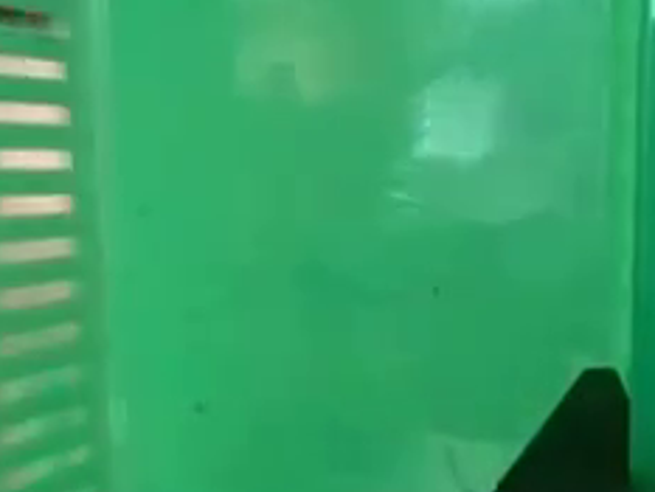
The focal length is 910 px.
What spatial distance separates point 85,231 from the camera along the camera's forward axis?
16.3 centimetres

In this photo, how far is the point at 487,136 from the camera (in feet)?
0.507

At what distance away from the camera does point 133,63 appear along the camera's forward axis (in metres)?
0.164

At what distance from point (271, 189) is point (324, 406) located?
0.039 meters

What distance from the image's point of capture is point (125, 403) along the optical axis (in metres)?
0.169

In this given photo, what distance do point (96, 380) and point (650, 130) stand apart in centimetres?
12.0

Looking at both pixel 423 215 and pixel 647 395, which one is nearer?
pixel 647 395

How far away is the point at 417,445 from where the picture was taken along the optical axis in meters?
0.161

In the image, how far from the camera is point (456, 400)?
159mm

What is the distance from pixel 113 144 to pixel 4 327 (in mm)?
36

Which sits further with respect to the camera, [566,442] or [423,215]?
[423,215]

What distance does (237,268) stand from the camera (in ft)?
0.540

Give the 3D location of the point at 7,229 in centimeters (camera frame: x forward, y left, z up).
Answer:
(14.7, 4.6, 0.2)

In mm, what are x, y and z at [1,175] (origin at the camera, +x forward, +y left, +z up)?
(146, 46, 10)

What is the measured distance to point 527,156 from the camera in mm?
153

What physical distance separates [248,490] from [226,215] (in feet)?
0.162

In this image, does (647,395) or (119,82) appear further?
(119,82)

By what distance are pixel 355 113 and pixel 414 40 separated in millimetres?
16

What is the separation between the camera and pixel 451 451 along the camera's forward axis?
160mm

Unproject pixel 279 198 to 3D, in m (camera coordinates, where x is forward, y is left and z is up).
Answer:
(0.163, 0.007, 0.008)
